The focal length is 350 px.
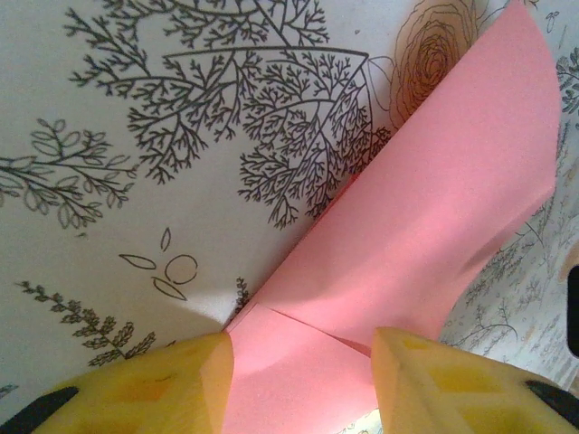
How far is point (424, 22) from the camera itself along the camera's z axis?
3.73 inches

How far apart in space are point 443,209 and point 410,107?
36mm

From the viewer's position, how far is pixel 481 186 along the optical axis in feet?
0.404

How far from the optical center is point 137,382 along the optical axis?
7.1cm

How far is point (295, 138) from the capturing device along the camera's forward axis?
0.273 feet

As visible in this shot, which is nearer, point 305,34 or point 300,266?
point 305,34

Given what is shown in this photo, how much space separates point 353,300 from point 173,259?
61 mm

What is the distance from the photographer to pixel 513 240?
0.618ft

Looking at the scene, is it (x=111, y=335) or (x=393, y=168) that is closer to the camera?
(x=111, y=335)

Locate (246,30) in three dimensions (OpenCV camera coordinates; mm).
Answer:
(-9, -36, 68)

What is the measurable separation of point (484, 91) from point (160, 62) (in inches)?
3.67

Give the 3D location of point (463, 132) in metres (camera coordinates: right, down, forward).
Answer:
(0.053, -0.026, 0.109)

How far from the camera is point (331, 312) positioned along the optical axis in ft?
0.357

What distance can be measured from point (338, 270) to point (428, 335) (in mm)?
73

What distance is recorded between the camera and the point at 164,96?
63 mm

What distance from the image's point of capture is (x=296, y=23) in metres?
0.073

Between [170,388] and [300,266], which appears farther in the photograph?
[300,266]
